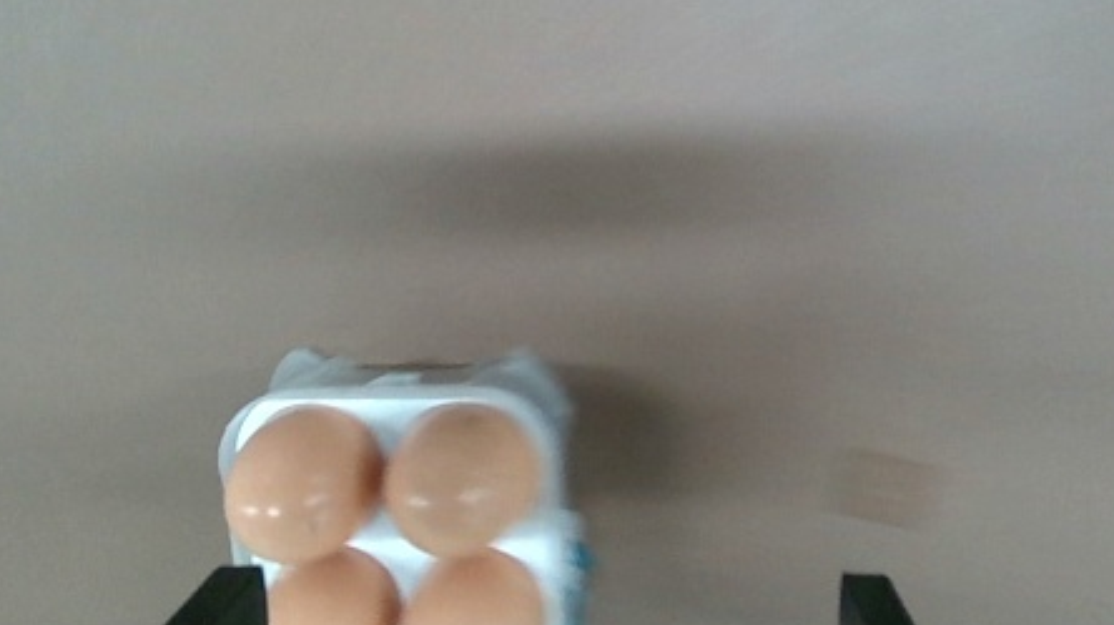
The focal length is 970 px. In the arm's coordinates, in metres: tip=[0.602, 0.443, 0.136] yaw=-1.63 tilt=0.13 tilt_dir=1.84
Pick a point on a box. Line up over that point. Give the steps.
Box: at (543, 566)
Going straight down, the gripper lands at: (645, 357)
Offset right in the image: about -0.027 m
Offset up in the image: about -0.054 m
Image right, in the arm's axes = (cos(yaw), sin(yaw)) = (cos(-1.63), sin(-1.63)) = (-0.059, -0.998)
Image up, in the arm's axes = (-sin(yaw), cos(yaw)) = (0.998, -0.059)
Move = offset right * image right + offset up * image up = -0.027 * (-0.059, -0.998) + (-0.054) * (0.998, -0.059) = (-0.052, 0.030) m
New position = tip + move = (0.602, 0.443) + (-0.052, 0.030) = (0.550, 0.473) m
Length of the move = sqrt((-0.052)^2 + 0.030^2) = 0.060 m
Lined up to begin with (within 0.02 m)? 0.060 >= 0.02, so no
